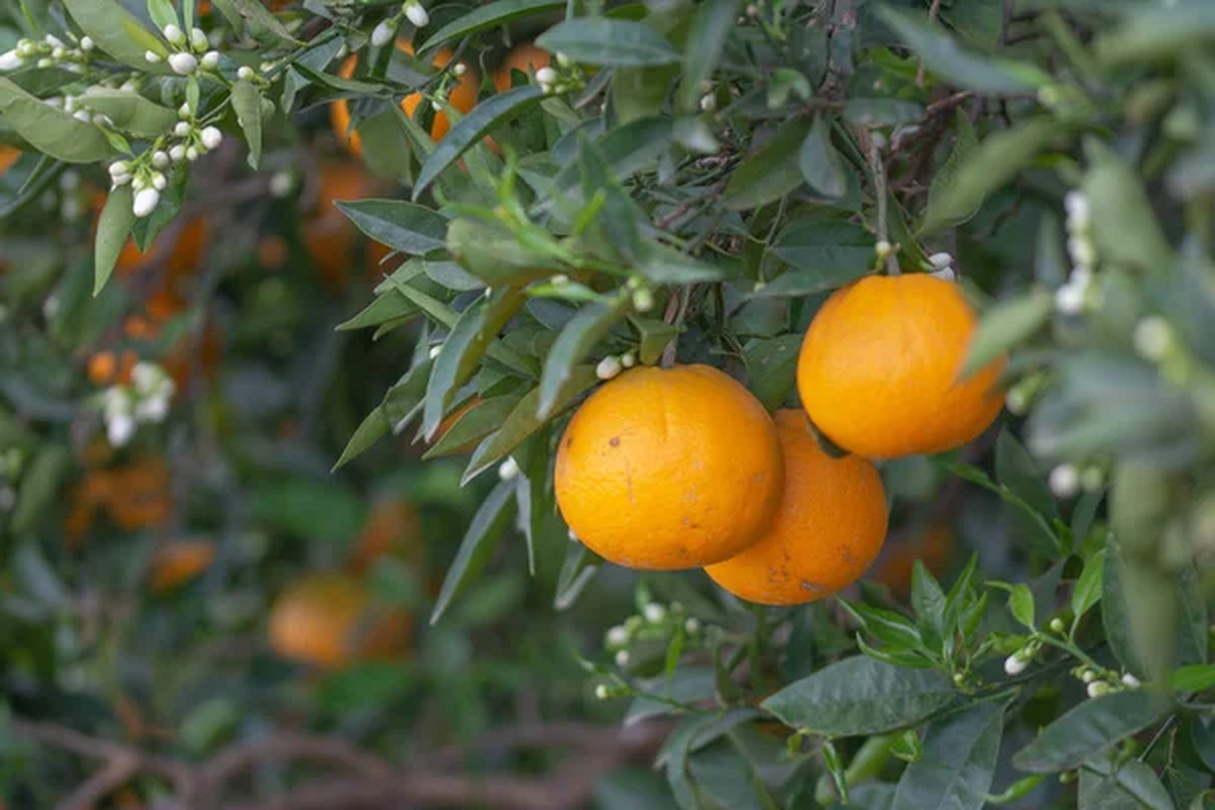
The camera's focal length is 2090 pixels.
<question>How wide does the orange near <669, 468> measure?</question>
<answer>~7.5 centimeters.</answer>
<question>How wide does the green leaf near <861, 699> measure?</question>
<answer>~2.9 centimeters.</answer>
